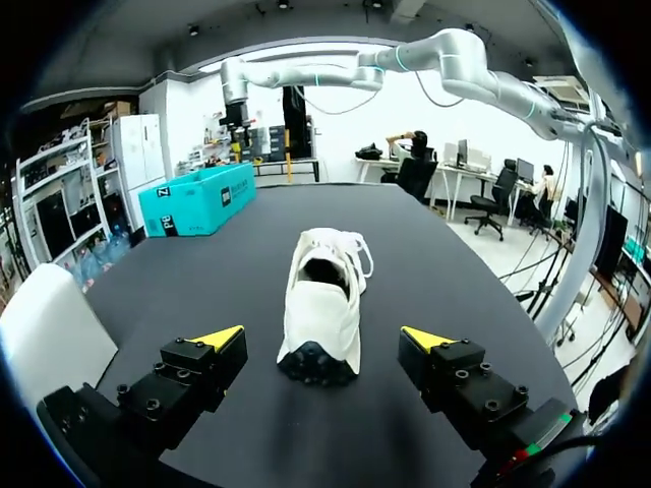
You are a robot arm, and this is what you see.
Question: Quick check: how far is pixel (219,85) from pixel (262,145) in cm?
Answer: 156.3 centimetres.

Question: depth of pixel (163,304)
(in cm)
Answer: 29.4 centimetres.

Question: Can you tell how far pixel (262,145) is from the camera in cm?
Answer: 273.1 centimetres.

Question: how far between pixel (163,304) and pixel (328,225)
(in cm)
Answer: 44.3 centimetres.

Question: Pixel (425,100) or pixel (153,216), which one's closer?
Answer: Pixel (153,216).

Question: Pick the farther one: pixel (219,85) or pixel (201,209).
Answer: Pixel (219,85).

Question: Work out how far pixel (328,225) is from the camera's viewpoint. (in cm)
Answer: 58.1 centimetres.

